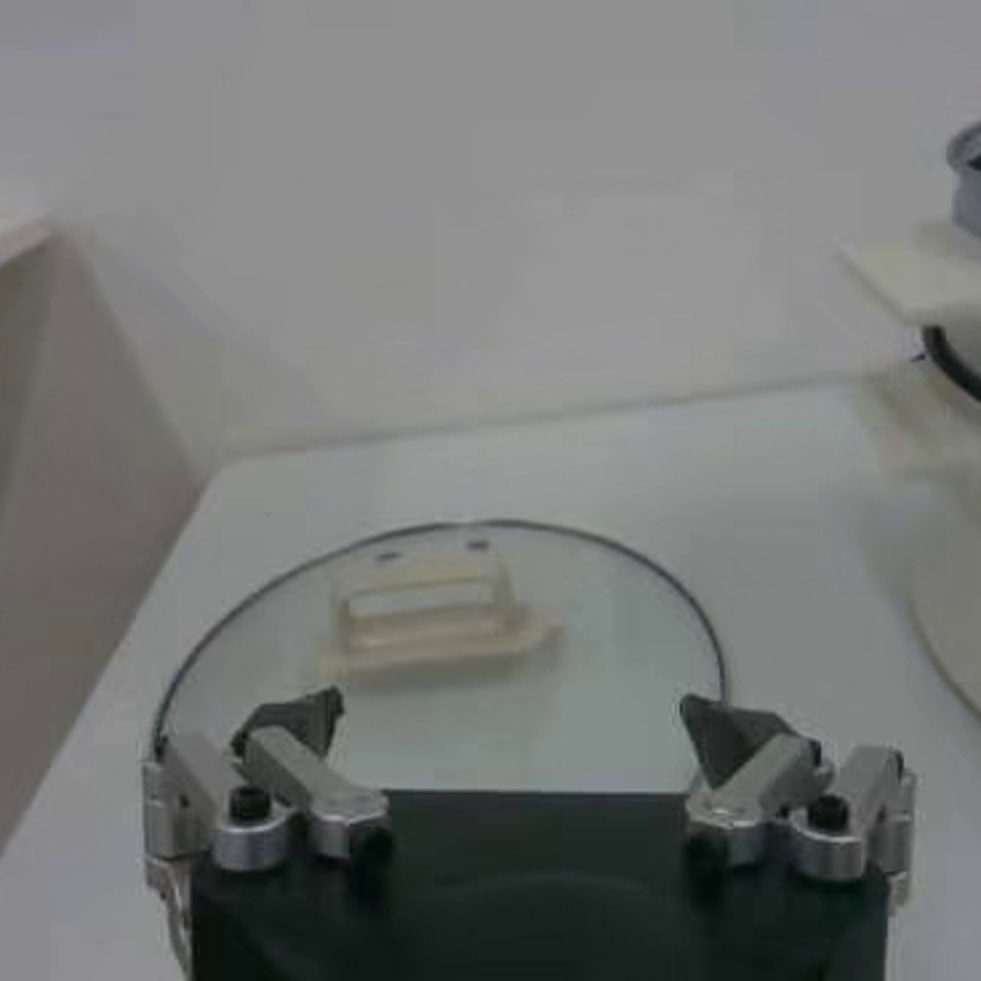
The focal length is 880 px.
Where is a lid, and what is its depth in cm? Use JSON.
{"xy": [510, 646], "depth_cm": 40.5}
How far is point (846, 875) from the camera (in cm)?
14.3
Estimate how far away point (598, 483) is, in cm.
57.9
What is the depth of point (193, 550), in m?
0.580
